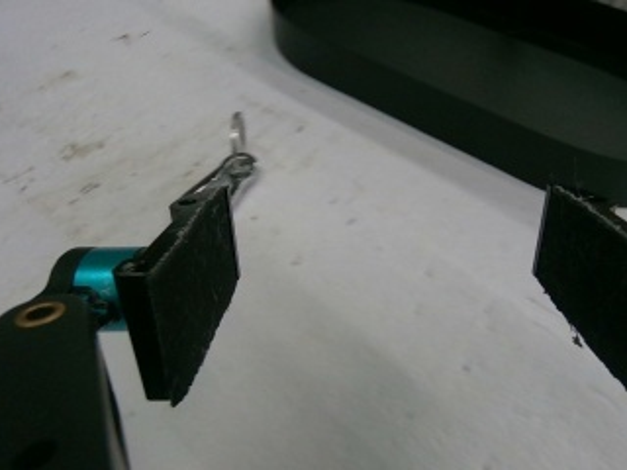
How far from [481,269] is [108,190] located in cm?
17.6

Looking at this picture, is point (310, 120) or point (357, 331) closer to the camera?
point (357, 331)

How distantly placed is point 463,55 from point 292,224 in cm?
18.3

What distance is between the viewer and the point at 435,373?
15.0 cm

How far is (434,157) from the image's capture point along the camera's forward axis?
0.221m

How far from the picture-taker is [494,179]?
0.211 meters

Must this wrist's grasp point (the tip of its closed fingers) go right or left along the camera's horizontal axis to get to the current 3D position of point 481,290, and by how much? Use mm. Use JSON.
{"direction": "right", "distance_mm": 51}

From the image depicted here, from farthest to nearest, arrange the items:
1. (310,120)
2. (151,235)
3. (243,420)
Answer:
(310,120), (151,235), (243,420)

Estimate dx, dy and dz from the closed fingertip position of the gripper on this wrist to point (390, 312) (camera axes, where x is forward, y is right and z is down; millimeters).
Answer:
(55, 12, 22)

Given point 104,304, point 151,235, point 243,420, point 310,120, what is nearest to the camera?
point 104,304

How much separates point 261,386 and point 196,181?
0.108 meters

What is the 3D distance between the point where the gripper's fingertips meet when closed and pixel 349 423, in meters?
0.062

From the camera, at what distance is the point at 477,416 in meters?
0.140

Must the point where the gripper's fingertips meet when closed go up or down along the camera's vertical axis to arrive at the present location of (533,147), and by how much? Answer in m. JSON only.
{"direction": "up", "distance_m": 0.050}

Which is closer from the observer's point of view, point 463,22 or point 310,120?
point 310,120

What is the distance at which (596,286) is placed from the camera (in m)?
0.086

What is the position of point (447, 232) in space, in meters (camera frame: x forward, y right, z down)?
(0.190, 0.062, -0.001)

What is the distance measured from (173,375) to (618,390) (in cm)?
15.3

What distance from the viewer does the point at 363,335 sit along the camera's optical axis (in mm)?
160

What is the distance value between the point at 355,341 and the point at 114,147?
162 mm

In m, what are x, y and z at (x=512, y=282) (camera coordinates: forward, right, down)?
(0.173, 0.084, 0.020)

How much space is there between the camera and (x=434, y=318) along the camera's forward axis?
0.164 meters

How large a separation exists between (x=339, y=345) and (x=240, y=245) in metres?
0.062

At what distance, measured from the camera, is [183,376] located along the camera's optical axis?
84 millimetres

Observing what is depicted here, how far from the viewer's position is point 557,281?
100 mm

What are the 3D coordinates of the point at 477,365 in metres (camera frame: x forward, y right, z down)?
(0.151, 0.060, 0.048)
